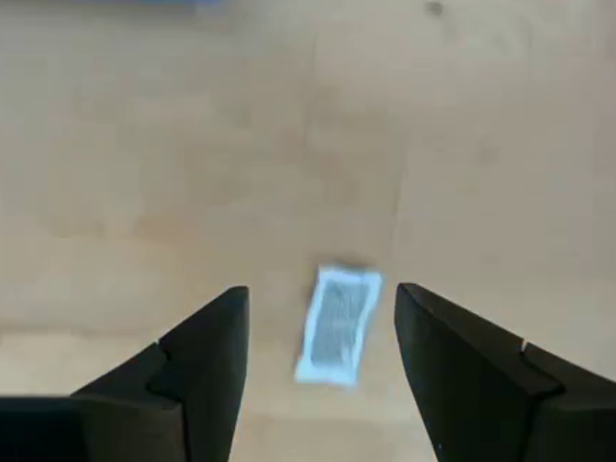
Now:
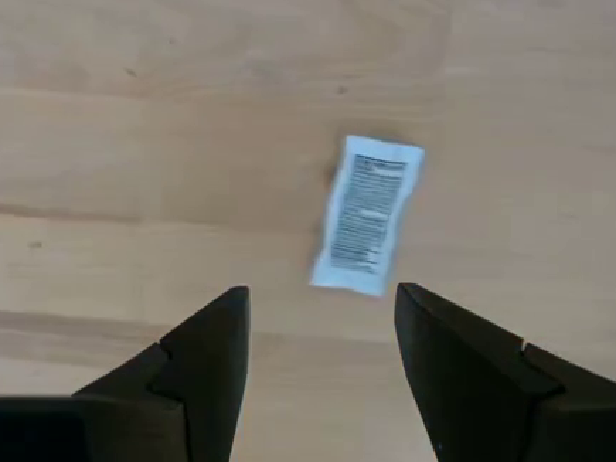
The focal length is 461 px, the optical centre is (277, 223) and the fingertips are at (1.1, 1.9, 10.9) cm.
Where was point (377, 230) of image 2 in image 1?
[348, 336]
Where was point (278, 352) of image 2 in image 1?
[269, 430]
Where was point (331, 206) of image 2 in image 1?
[309, 318]
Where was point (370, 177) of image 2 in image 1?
[340, 296]
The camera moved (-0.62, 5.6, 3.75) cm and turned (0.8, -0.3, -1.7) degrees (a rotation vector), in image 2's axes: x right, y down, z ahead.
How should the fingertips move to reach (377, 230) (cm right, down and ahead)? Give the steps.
Same point in image 1: (348, 336)
Lens distortion: small
With the camera's turn undone = (348, 336) rotated by (-0.8, 0.3, 1.7) degrees = (347, 345)
Disparity in y = 345 − 230 = 115 px
Pixels from centre = 345 − 223 = 122 px
Depth = (focal length × move down − pixels from centre × move ahead) ÷ disparity = (461 × 5.6 − 122 × 3.75) ÷ 115 = (2581.6 − 457.5) ÷ 115 = 2124.1 ÷ 115 = 18.5 cm
Right of the camera = (x − centre x) × depth ÷ focal length = (377 − 277) × 18.5 ÷ 461 = 4.0 cm
Down from the camera = (y − centre y) × depth ÷ focal length = (230 − 223) × 18.5 ÷ 461 = 0.3 cm
Offset = (right, down, depth) − fingertips = (4.0, 0.3, 18.5) − (1.1, 1.9, 10.9) = (2.9, -1.6, 7.6) cm
Would the fingertips close on that exact spot? no
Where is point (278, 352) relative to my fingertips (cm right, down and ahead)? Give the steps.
Same point in image 1: (269, 430)
Lens distortion: small
With the camera's turn undone = (269, 430) rotated by (-0.8, 0.3, 1.7) degrees = (265, 437)
Disparity in y = 437 − 352 = 85 px
Pixels from centre = 437 − 223 = 214 px
Depth = (focal length × move down − pixels from centre × move ahead) ÷ disparity = (461 × 5.6 − 214 × 3.75) ÷ 85 = (2581.6 − 802.5) ÷ 85 = 1779.1 ÷ 85 = 20.9 cm
Right of the camera = (x − centre x) × depth ÷ focal length = (278 − 277) × 20.9 ÷ 461 = 0.0 cm
Down from the camera = (y − centre y) × depth ÷ focal length = (352 − 223) × 20.9 ÷ 461 = 5.8 cm
Offset = (right, down, depth) − fingertips = (0.0, 5.8, 20.9) − (1.1, 1.9, 10.9) = (-1.1, 3.9, 10.0) cm
Would the fingertips close on that exact spot? no
